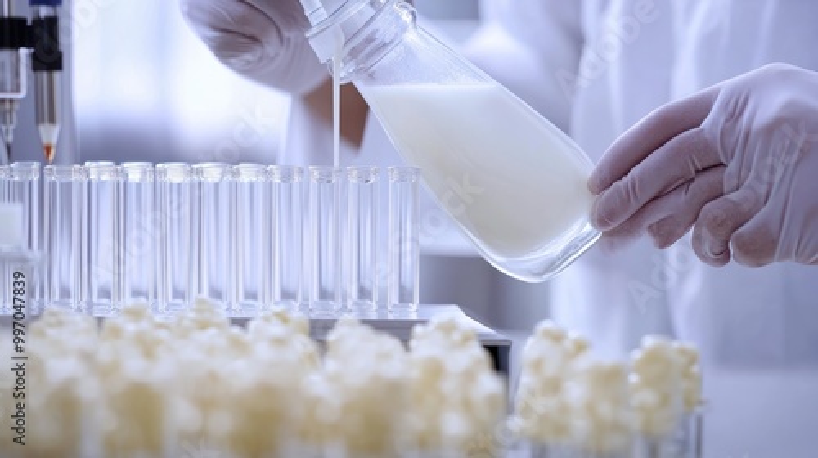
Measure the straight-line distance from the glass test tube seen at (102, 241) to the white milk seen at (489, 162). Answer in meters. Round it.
0.21
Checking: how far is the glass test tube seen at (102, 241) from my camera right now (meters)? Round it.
0.88
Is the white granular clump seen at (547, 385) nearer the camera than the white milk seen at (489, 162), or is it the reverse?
white granular clump
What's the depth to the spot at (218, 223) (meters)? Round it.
0.89
